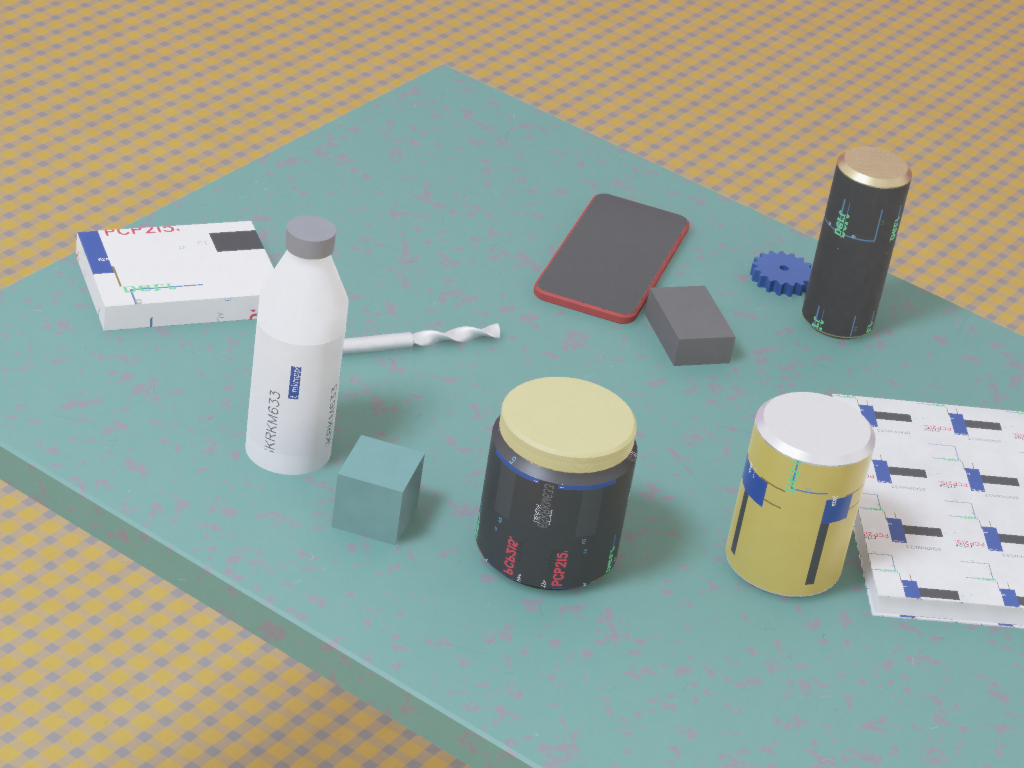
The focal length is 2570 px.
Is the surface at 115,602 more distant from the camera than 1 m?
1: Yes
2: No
1
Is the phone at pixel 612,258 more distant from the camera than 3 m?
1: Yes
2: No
2
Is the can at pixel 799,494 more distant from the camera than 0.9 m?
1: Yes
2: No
1
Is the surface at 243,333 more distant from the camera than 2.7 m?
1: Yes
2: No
2
